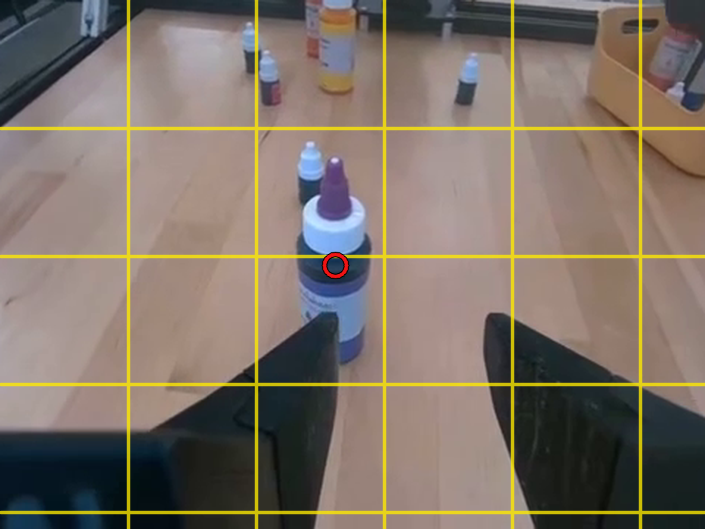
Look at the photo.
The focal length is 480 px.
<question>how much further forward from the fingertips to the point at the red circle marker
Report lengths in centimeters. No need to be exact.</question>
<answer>The approach-axis offset between the TCP and the point at the red circle marker is 10 cm.</answer>
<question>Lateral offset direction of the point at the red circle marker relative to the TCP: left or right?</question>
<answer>Aligning the TCP with the point at the red circle marker requires a shift to the left.</answer>
